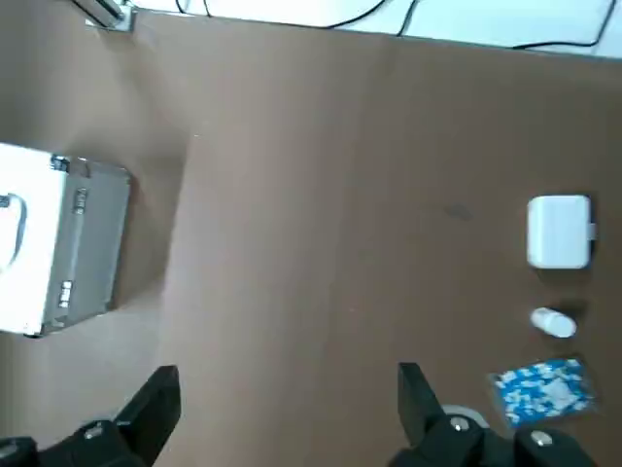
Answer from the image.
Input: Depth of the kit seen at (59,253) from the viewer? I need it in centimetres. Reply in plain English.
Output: Seen from the camera, the kit seen at (59,253) lies at a depth of 50.0 centimetres.
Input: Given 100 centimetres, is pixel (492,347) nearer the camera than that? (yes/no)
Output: yes
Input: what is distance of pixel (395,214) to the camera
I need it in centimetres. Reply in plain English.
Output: The distance between the lens and pixel (395,214) is 59.9 centimetres.
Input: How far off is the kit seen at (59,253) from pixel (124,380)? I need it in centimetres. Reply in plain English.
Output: The direct distance between pixel (124,380) and the kit seen at (59,253) works out to 26.9 centimetres.
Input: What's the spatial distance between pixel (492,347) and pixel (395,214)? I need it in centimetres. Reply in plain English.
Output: Pixel (492,347) and pixel (395,214) sit about 26.0 centimetres from each other.
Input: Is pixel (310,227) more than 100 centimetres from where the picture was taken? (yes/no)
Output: no
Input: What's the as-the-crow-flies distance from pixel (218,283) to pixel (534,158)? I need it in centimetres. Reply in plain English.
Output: Going straight from pixel (218,283) to pixel (534,158) covers 54.1 centimetres.
